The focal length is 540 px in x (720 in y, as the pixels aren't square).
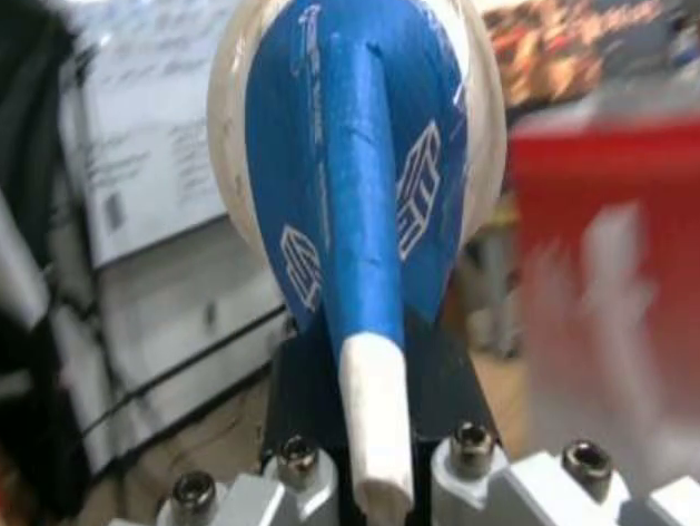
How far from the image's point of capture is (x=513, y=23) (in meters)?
1.424

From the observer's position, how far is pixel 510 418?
0.582m

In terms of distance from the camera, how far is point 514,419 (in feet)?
1.876

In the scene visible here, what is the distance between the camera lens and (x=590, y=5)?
4.760 feet
